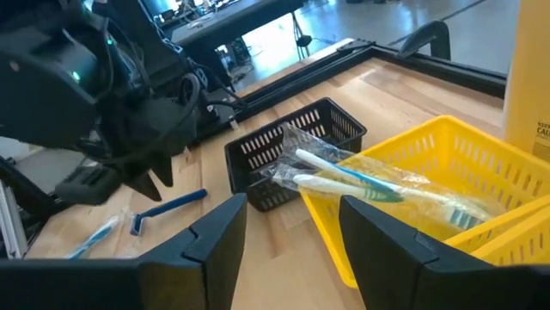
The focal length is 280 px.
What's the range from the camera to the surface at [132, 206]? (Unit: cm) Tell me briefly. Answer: Its depth is about 45.5 cm.
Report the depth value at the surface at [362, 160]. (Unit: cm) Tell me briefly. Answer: It's 24.5 cm away.
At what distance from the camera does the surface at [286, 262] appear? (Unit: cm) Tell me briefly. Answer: Around 26.5 cm.
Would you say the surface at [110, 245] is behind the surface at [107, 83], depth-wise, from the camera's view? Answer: Yep.
